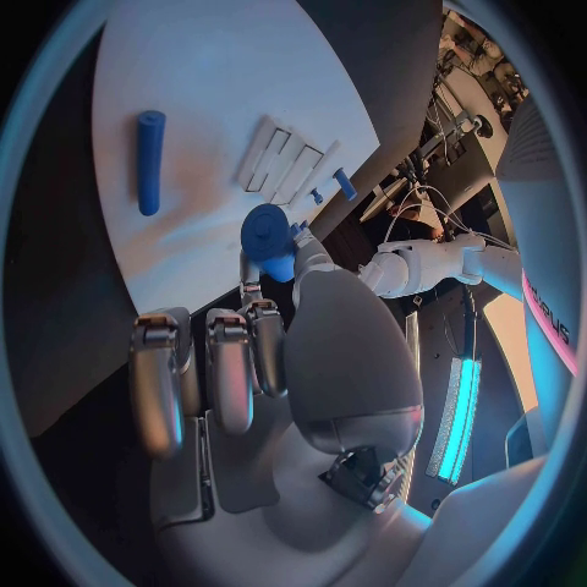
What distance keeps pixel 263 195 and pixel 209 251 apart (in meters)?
0.09

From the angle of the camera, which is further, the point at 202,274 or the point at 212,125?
the point at 202,274

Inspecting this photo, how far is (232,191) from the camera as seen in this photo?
140 mm

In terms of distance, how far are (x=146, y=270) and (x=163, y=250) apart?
0.03m

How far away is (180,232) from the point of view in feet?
0.43

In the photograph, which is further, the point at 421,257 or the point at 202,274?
the point at 421,257

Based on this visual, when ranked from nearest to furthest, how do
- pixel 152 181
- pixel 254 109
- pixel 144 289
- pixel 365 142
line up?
pixel 152 181 < pixel 254 109 < pixel 144 289 < pixel 365 142

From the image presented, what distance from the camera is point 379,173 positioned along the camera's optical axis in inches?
17.19

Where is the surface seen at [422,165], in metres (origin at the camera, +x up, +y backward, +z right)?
(0.448, -0.497, 0.586)

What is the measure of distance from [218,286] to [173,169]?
254 millimetres

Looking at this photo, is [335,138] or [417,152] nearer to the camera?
[335,138]

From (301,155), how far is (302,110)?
0.110 feet

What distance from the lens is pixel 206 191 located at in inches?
4.61

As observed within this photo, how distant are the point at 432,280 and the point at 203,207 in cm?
47.9

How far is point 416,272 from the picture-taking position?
32.1cm

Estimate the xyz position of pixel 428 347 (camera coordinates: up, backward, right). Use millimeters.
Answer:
(-666, -1909, 2114)

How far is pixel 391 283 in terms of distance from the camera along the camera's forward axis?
320 mm

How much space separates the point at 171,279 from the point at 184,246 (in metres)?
0.05

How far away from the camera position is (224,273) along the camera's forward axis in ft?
0.94

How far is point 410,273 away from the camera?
12.88 inches

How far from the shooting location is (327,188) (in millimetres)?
270

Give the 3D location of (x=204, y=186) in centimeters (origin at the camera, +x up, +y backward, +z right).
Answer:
(6.9, -11.2, -6.8)

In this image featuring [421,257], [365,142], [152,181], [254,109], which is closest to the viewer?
[152,181]
